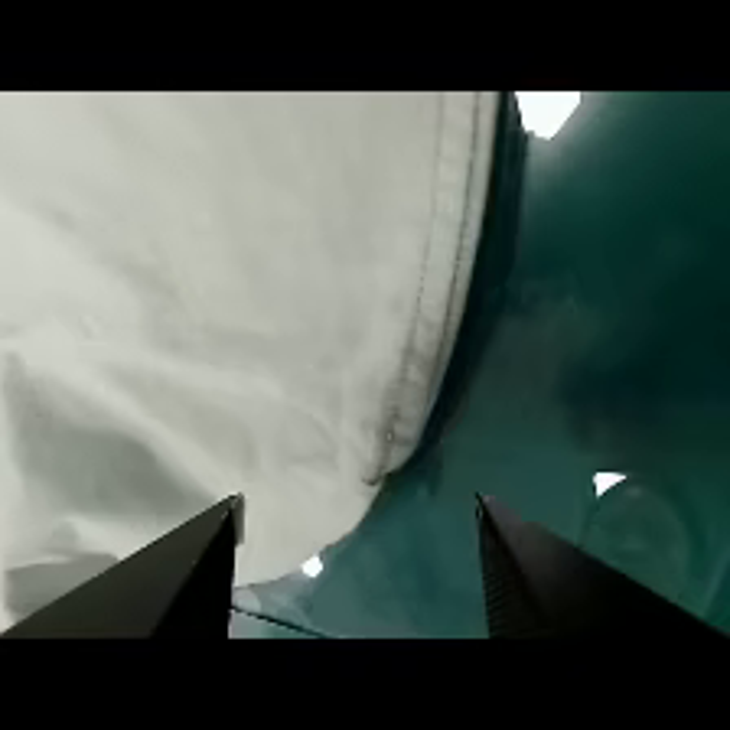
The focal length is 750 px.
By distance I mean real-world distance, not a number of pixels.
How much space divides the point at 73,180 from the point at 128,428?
8.8cm

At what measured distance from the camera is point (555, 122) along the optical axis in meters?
0.122

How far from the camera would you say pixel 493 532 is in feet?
0.501

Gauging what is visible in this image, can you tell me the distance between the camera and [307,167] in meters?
0.142

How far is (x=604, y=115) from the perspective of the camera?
118mm

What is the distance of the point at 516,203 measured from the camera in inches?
5.26

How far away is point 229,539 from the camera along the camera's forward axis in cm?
15.2

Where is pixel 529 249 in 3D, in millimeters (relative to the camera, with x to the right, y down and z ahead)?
(39, -29, 138)

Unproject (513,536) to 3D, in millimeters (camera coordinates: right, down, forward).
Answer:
(37, 25, 142)

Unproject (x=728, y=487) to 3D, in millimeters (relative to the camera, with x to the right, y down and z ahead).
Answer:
(81, 16, 148)

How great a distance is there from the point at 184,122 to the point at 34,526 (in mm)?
223

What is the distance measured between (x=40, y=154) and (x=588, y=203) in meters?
0.124

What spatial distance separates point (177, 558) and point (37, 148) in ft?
0.346

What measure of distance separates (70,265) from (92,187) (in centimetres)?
3.2

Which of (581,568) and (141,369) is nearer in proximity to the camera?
(581,568)

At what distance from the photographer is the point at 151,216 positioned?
0.171 metres

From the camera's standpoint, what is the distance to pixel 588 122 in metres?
0.120

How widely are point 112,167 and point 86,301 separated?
0.167 feet

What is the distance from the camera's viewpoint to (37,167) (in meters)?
0.179
